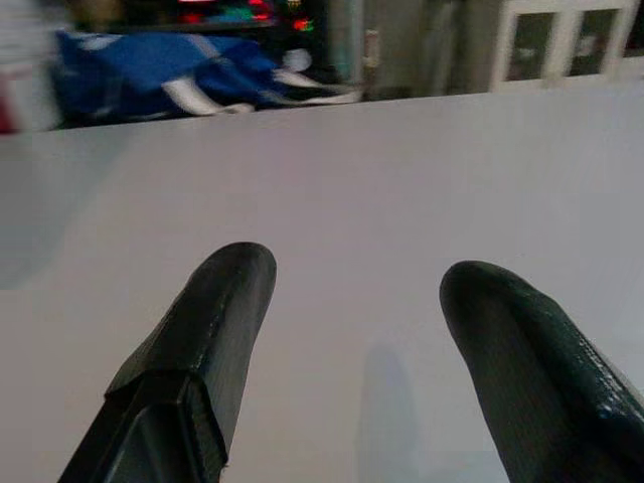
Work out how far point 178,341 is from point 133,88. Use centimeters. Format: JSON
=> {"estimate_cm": 74.4}
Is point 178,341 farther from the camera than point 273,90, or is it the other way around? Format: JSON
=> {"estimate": "point 273,90"}
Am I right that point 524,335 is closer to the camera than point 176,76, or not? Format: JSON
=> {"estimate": true}
